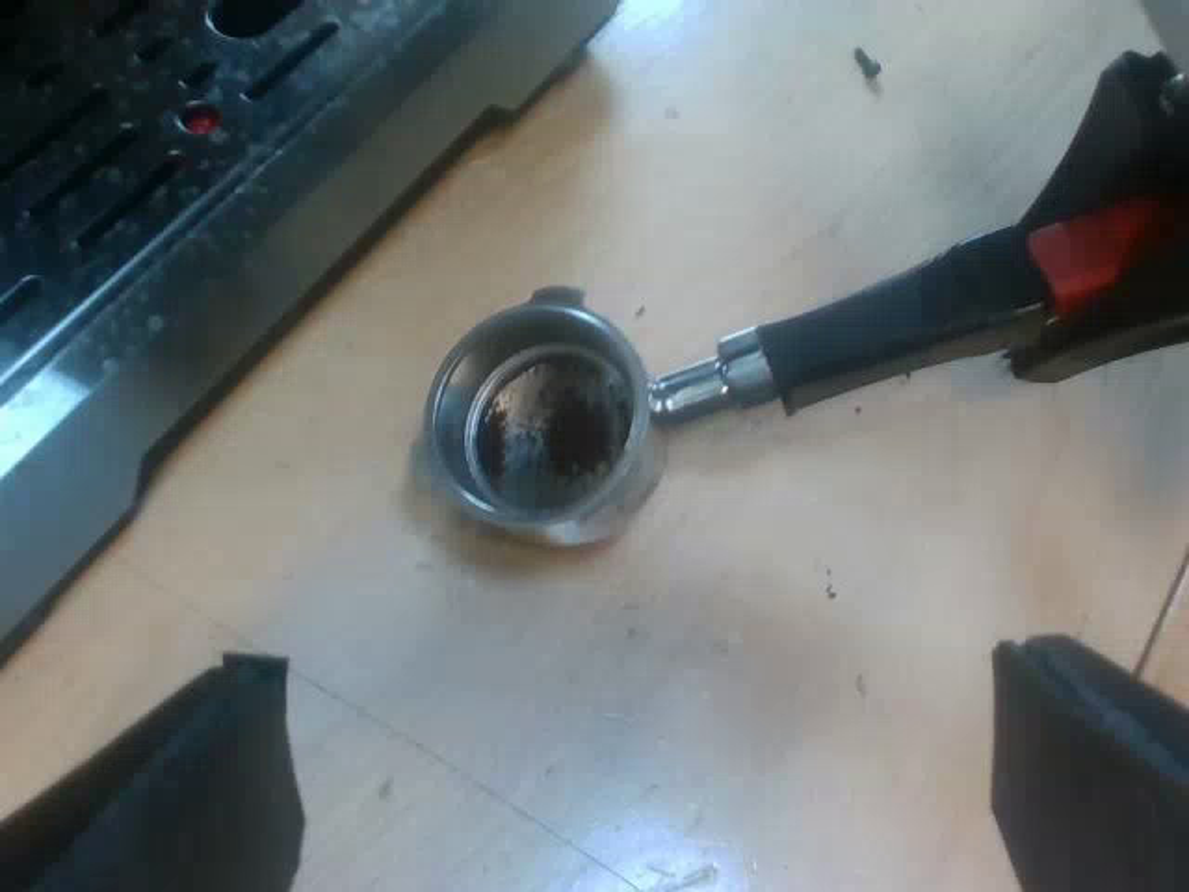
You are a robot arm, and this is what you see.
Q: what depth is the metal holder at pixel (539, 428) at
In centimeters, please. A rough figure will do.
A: 32 centimeters
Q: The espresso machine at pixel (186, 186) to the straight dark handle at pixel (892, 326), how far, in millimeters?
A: 182 millimeters
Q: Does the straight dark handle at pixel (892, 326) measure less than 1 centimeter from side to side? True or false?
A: false
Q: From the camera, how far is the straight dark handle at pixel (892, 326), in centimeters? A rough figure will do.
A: 29 centimeters
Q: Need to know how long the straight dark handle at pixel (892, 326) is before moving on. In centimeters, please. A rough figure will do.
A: 7 centimeters
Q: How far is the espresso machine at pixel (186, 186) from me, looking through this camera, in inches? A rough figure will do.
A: 11 inches
